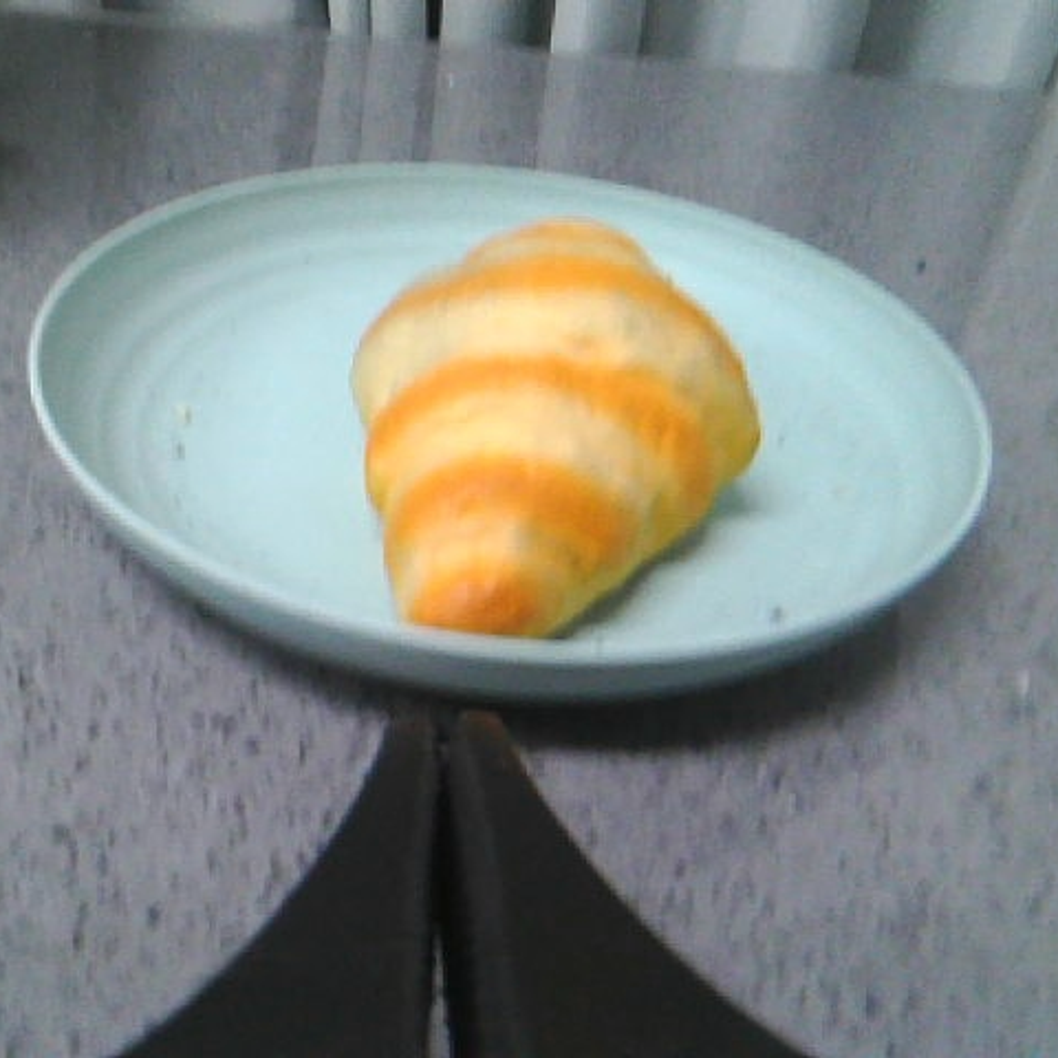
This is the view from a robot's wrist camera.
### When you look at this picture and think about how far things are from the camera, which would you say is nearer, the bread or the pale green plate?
the bread

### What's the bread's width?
7.7 cm

